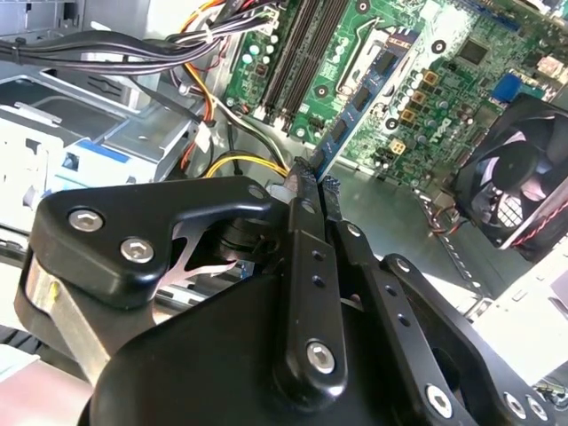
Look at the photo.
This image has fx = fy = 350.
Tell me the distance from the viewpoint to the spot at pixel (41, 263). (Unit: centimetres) Depth: 7.1cm.
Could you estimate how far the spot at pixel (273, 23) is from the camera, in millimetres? Somewhere near 273mm.
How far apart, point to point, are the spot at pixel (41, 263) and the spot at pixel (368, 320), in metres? 0.073m
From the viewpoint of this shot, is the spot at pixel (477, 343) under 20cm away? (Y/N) Y
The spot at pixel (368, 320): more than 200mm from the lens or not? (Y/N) N
